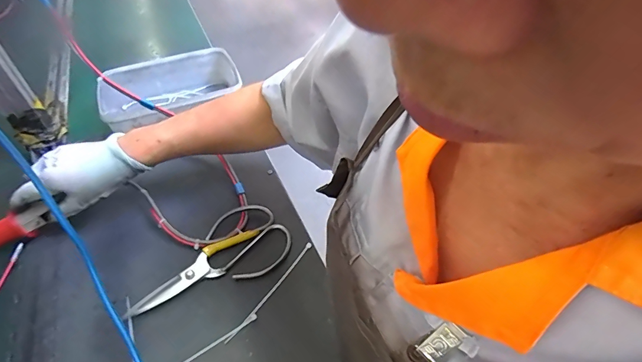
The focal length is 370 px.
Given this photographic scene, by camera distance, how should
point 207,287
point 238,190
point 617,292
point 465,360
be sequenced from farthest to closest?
point 238,190 > point 207,287 > point 465,360 > point 617,292

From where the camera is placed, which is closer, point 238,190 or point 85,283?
point 85,283

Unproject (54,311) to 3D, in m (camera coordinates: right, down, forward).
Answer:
(-0.302, 0.147, 0.414)

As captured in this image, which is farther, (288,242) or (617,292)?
(288,242)

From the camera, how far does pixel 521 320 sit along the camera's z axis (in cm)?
14.7

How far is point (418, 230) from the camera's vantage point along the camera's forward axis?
0.203 meters

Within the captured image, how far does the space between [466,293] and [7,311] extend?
50.0 cm

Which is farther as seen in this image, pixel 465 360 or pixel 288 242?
pixel 288 242

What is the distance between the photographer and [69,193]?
42.3cm

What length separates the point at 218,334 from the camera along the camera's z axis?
39.5 cm

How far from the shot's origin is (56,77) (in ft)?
2.547

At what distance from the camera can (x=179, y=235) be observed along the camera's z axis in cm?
47.3

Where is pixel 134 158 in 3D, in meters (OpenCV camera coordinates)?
(-0.218, -0.026, 0.431)

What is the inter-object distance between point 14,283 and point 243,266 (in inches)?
10.75

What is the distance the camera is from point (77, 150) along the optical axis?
43.7 centimetres

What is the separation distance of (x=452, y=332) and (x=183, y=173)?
1.523 feet

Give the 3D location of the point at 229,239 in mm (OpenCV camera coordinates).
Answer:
(-116, 74, 468)

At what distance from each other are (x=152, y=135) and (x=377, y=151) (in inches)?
11.98

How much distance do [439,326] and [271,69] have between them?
2365 millimetres

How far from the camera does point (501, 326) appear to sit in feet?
0.502

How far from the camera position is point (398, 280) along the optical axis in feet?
0.675

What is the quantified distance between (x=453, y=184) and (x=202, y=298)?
328 mm

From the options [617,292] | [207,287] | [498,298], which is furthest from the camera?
[207,287]
